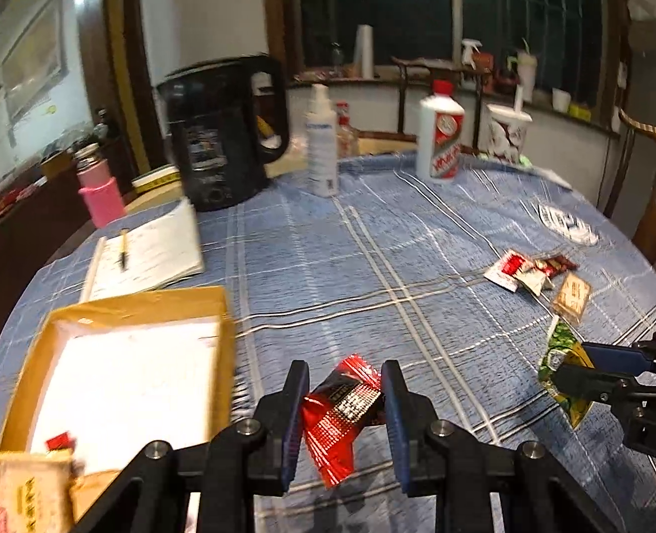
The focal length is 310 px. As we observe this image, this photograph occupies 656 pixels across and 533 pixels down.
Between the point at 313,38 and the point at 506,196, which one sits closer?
the point at 506,196

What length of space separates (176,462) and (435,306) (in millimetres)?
252

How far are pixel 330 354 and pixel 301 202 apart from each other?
0.265m

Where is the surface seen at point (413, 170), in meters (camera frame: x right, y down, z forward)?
(0.152, -0.175, 0.522)

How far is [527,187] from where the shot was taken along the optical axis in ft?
1.555

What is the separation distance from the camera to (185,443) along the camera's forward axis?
0.174 m

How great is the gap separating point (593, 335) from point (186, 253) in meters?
0.466

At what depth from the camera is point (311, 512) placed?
0.457ft

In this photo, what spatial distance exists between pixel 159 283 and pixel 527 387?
1.235 ft

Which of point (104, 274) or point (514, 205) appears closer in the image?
point (104, 274)

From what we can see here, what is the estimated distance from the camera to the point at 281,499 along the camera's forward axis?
0.481ft

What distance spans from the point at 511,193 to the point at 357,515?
520mm

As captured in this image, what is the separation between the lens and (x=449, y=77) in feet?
3.669

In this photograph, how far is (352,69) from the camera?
4.183 ft

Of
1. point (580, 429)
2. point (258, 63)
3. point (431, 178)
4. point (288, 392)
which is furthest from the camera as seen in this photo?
point (431, 178)

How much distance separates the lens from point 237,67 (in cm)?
37.0

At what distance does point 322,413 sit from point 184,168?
441 millimetres

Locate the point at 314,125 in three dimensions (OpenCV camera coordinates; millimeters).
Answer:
(-21, -196, 395)

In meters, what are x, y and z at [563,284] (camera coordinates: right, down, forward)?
(0.261, 0.014, 0.269)

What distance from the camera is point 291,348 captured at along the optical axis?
0.241m

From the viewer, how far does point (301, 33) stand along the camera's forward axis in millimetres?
1255

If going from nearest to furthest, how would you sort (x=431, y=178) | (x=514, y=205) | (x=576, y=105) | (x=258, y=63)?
1. (x=258, y=63)
2. (x=514, y=205)
3. (x=431, y=178)
4. (x=576, y=105)

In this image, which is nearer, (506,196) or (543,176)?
(506,196)
